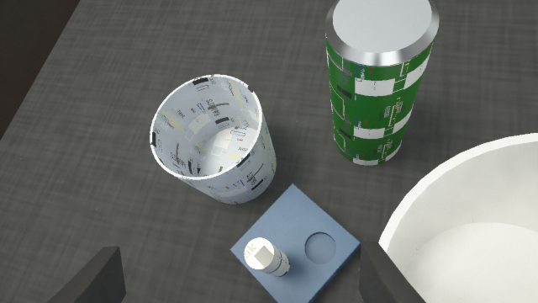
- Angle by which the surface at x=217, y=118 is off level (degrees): 86
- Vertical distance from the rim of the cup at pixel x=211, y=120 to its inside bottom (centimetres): 6.8
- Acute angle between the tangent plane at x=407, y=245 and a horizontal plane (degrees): 70
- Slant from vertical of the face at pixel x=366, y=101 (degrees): 0
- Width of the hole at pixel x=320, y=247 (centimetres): 2.2
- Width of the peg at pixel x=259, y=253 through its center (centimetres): 1.7
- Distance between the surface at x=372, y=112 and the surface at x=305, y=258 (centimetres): 10.9
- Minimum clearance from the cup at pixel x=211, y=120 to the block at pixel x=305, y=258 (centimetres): 1.8
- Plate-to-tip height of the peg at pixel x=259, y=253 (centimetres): 5.7
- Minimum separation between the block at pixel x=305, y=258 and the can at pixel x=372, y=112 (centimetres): 4.6
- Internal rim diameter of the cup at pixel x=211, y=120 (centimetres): 7.6
